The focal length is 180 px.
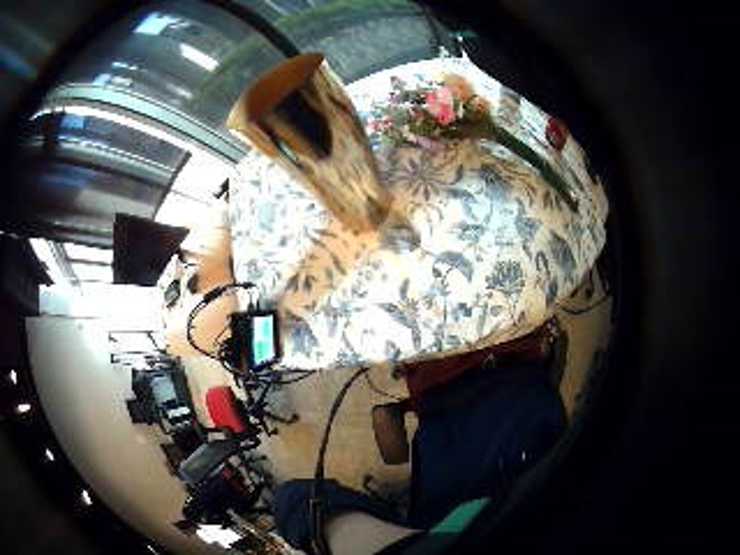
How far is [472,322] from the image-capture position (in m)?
0.228

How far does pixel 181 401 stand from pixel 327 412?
99.82 inches

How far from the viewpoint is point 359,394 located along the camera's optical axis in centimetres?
98.3

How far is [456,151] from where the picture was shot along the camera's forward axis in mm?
236

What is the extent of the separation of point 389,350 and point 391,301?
3.42 inches

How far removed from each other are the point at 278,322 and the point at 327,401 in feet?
3.251

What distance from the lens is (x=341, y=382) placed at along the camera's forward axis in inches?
41.34

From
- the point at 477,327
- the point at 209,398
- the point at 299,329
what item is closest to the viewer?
the point at 477,327

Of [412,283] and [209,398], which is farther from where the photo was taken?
[209,398]

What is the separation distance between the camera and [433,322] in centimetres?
26.2

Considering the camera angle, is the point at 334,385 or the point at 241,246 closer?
the point at 241,246

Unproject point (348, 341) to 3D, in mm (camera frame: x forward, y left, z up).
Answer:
(333, -60, -112)

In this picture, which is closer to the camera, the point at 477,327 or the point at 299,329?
the point at 477,327

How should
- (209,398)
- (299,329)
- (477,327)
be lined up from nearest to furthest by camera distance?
(477,327)
(299,329)
(209,398)

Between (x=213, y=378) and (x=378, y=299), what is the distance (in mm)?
2184

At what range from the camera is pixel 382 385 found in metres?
0.944

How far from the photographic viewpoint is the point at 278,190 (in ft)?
1.486

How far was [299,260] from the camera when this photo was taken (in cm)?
40.2

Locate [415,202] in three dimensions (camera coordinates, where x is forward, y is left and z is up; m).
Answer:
(0.285, -0.179, 0.147)

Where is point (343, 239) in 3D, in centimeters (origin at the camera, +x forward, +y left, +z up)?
(35.2, -5.3, 8.7)

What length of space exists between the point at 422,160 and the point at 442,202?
9.9cm

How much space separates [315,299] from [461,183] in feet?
1.204

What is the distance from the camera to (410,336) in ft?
0.914
